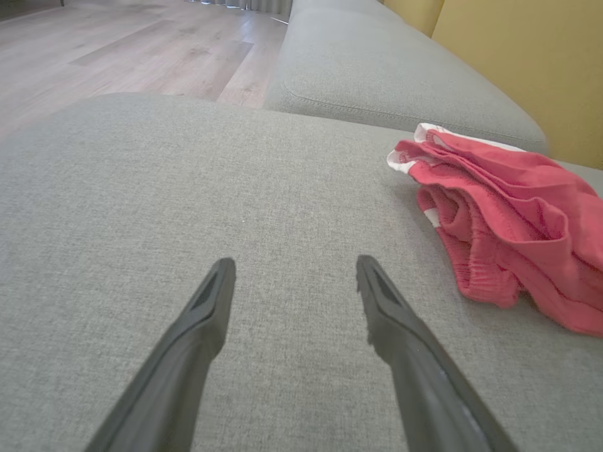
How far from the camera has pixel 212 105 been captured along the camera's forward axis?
0.369 metres

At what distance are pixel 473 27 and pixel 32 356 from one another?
1.346 meters

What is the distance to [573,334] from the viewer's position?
0.176m

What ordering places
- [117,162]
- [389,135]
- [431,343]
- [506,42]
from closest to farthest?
[431,343], [117,162], [389,135], [506,42]

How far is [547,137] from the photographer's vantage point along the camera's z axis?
2.152 feet

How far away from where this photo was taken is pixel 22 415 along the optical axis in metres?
0.114

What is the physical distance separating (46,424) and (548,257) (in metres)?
0.238

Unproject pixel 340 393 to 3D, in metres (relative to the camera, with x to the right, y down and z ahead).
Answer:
(0.018, 0.077, 0.137)

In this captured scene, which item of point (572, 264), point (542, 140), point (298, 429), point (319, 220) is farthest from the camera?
point (542, 140)

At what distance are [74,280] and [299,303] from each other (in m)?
0.122

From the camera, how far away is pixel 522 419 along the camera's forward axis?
140 millimetres

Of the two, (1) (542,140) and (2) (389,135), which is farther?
(1) (542,140)

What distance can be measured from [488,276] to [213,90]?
1453 mm

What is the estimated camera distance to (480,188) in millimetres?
185

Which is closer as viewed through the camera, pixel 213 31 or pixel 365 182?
pixel 365 182

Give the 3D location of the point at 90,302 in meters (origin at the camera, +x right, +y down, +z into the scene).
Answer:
(-0.108, 0.039, 0.151)

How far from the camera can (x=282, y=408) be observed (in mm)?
130

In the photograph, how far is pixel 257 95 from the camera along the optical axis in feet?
4.614

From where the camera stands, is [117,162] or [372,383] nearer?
[372,383]

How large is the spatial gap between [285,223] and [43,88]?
1.459 meters

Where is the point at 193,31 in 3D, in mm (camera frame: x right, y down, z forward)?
(-755, -1361, 2146)

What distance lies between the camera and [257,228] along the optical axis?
203mm

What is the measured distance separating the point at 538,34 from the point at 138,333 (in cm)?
100.3
